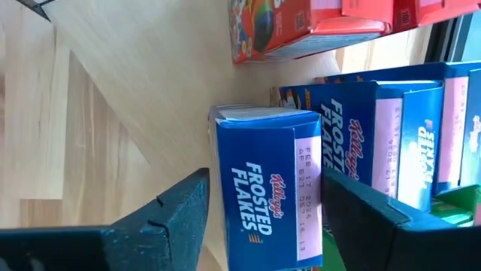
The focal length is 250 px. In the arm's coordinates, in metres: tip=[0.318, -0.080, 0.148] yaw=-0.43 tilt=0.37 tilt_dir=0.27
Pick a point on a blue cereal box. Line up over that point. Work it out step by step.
Blue cereal box: at (266, 141)
Spot straight below the gripper: (268, 177)
Offset right in the image: about -0.007 m
Offset up in the image: about 0.019 m
Image right, in the arm's axes = (cos(yaw), sin(yaw)) = (cos(-0.43), sin(-0.43)) = (0.909, -0.417)
Image up, in the arm's axes = (-sin(yaw), cos(yaw)) = (0.417, 0.909)
Move = offset right * image right + offset up * image up = -0.007 * (0.909, -0.417) + 0.019 * (0.417, 0.909) = (0.002, 0.020) m
Target = tip + move = (0.318, -0.080) + (0.002, 0.020) = (0.320, -0.060) m
Distance to move = sqrt(0.002^2 + 0.020^2) = 0.02010 m
Lined up before moving (within 0.02 m)? 0.02010 >= 0.02, so no
